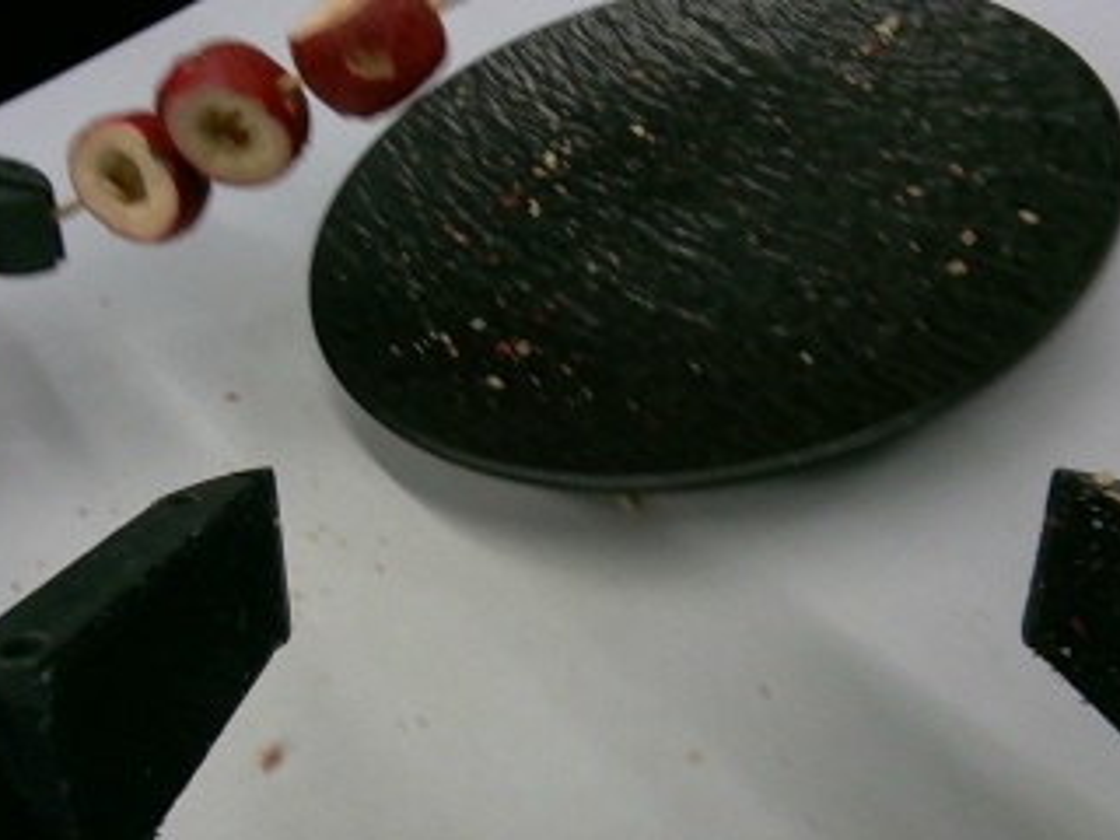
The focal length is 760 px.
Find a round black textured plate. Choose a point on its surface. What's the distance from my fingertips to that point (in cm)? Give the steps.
Where the fingertips would meet: at (643, 463), depth ≈ 11.2 cm
Round black textured plate: at (736, 218), depth ≈ 20.5 cm
Forward = object depth − fingertip depth = 20.5 − 11.2 = 9.3 cm
Right of the fingertips ≈ 3.3 cm
Down from the fingertips ≈ -6.1 cm
Straight-line distance = √(forward² + right² + down²) = √(9.3² + 3.3² + (-6.1)²) = 11.6 cm
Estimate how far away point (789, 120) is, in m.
0.223
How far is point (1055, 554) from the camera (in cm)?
8.1
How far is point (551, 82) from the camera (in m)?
0.260
